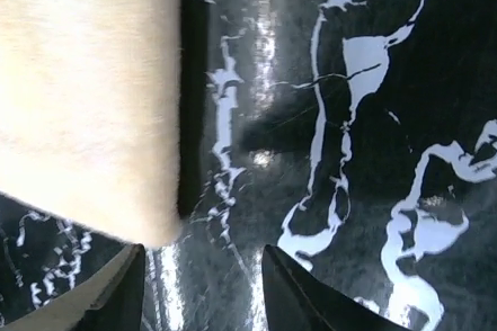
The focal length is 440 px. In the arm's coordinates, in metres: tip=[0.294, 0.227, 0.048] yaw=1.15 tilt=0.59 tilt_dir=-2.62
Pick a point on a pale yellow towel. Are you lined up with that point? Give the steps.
Pale yellow towel: at (11, 51)
Spot straight below the gripper: (248, 202)
Offset right in the image: about -0.095 m
Offset up in the image: about 0.055 m
Image right, in the arm's axes = (cos(yaw), sin(yaw)) = (cos(1.15), sin(1.15)) = (0.408, 0.913)
Image up, in the arm's axes = (-sin(yaw), cos(yaw)) = (-0.913, 0.408)
Move = offset right * image right + offset up * image up = -0.095 * (0.408, 0.913) + 0.055 * (-0.913, 0.408) = (-0.089, -0.064) m
Target = tip + move = (0.294, 0.227) + (-0.089, -0.064) = (0.205, 0.163) m
Distance to move = sqrt((-0.089)^2 + (-0.064)^2) = 0.110 m
Lined up (within 0.02 m)? 0.110 >= 0.02, so no
